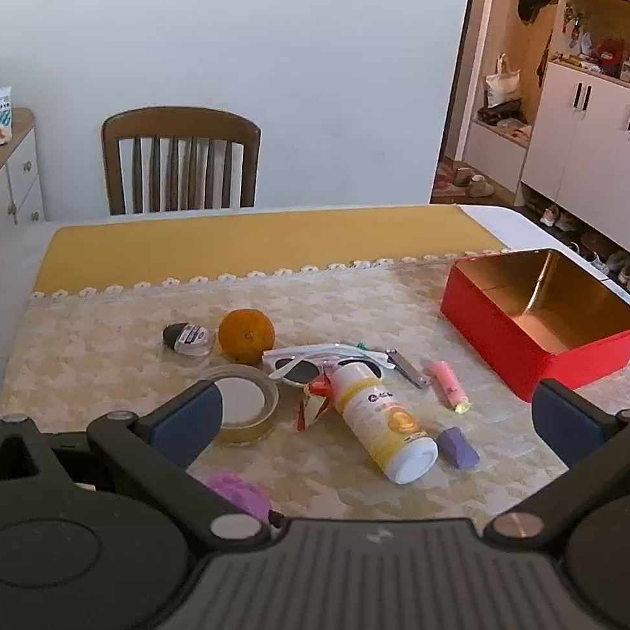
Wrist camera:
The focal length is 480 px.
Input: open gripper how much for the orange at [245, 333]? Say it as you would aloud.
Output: Fifty millimetres
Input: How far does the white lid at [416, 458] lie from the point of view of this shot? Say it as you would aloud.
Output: Three hundred thirty-nine millimetres
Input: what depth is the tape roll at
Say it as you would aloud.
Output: Three hundred ninety-three millimetres
